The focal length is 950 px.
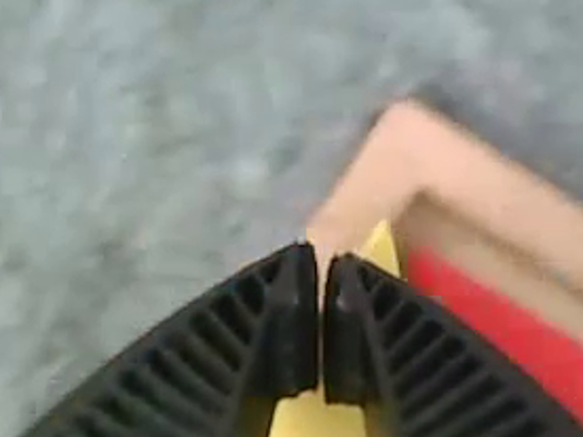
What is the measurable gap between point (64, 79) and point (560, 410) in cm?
9.6

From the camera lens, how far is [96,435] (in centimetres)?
9.7

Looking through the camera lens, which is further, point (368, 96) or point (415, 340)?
point (368, 96)

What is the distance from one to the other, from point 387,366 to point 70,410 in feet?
0.109

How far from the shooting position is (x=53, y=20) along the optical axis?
6.15 inches

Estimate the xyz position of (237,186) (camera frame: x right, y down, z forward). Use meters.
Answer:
(-0.008, -0.005, 0.150)

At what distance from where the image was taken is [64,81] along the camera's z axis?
0.511 ft

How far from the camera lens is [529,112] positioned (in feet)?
0.460

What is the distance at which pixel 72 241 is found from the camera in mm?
156

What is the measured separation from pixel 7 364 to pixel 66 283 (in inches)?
0.61

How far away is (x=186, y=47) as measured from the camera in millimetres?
152

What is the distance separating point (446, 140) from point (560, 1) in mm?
29

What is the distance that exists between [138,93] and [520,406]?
8.3 centimetres

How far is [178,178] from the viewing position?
152mm

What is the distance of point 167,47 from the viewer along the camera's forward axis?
15.2cm

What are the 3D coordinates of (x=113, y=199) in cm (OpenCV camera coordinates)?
(-2.8, -0.3, 15.4)

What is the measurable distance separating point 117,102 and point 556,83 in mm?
69

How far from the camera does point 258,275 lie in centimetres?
11.9

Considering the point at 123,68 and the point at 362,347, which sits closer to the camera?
the point at 362,347

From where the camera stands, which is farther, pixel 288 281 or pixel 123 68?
pixel 123 68

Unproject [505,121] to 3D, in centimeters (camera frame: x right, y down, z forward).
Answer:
(3.2, -1.5, 14.1)
